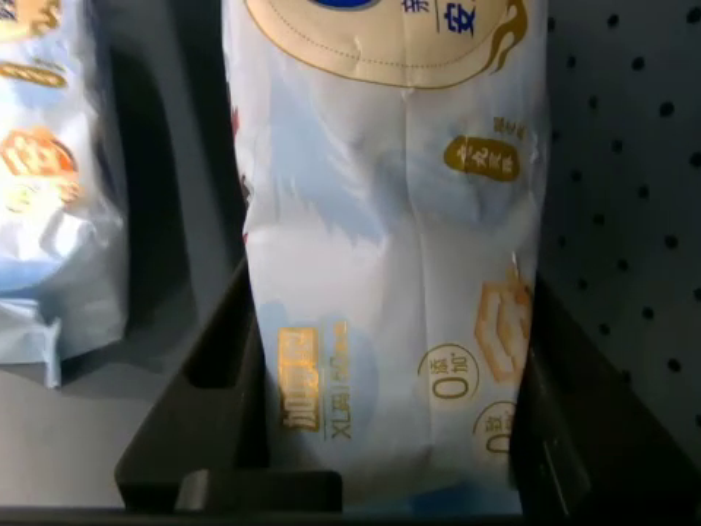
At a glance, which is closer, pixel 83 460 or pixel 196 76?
pixel 83 460

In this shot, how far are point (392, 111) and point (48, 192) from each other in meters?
0.121

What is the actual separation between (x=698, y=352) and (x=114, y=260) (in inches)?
9.66

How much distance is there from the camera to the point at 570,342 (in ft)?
0.298

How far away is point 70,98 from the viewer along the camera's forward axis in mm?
167

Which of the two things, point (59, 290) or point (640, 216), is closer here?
point (59, 290)

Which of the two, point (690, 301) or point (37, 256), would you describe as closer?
point (37, 256)

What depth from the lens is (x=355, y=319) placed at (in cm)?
8.2

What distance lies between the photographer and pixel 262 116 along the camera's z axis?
0.088 meters

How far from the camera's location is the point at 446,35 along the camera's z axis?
0.084 m

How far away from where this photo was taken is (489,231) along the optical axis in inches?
3.38

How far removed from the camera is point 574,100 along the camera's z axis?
25.2 centimetres

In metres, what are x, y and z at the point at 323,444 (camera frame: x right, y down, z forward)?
(-0.005, 0.031, 0.083)

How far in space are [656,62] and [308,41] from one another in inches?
7.97

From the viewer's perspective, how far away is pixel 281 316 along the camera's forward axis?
0.277 feet

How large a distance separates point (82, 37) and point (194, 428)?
0.178m

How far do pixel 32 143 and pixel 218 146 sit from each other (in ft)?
0.502

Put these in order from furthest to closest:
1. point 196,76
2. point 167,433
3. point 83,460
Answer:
point 196,76 → point 83,460 → point 167,433

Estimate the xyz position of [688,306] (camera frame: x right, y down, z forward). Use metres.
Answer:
(0.148, 0.019, 0.215)

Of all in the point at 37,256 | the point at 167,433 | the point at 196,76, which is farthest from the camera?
the point at 196,76

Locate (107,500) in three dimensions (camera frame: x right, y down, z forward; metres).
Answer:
(-0.106, 0.103, 0.204)

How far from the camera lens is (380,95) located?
83mm

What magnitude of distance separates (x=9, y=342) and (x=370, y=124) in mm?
185
